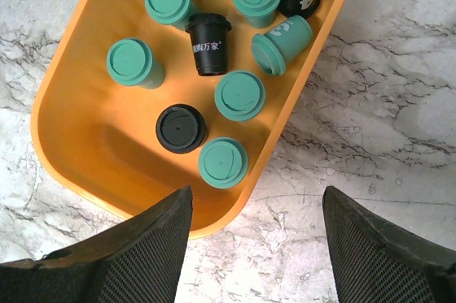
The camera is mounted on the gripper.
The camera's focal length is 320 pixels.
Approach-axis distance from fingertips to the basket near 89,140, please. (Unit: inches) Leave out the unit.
3.9
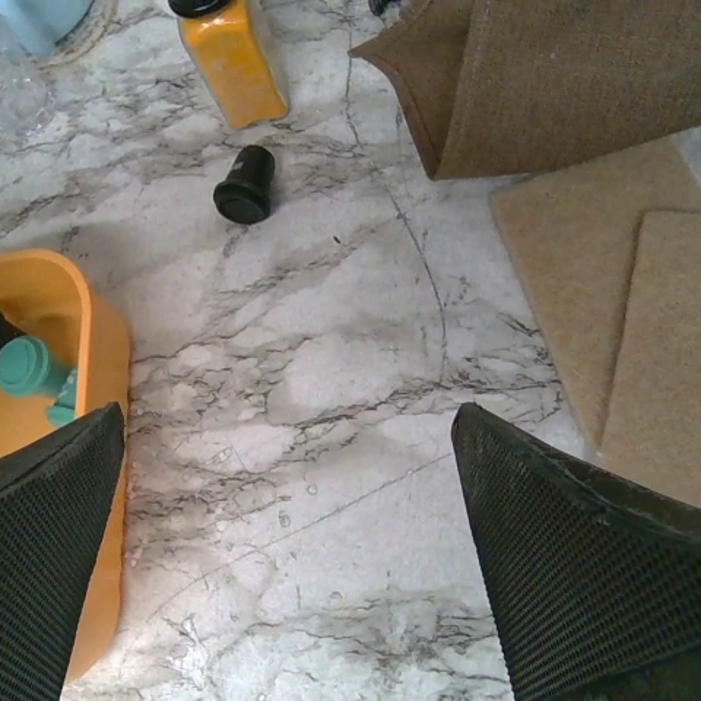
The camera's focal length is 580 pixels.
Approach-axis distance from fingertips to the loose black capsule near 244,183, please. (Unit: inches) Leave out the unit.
8.3
